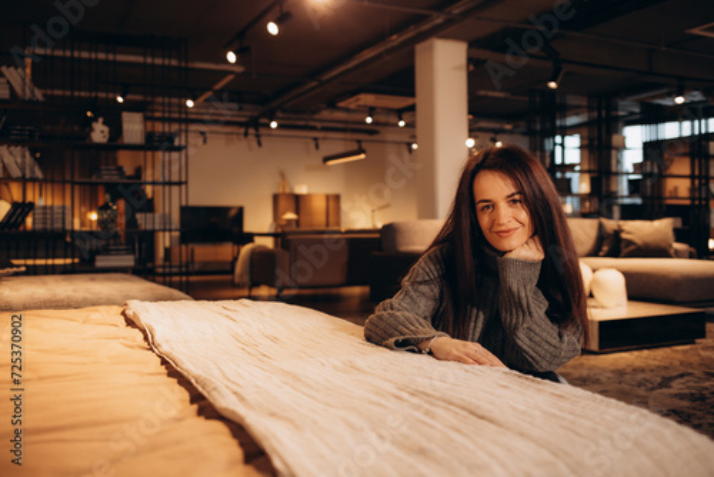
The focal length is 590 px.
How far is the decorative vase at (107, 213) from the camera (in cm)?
556.2
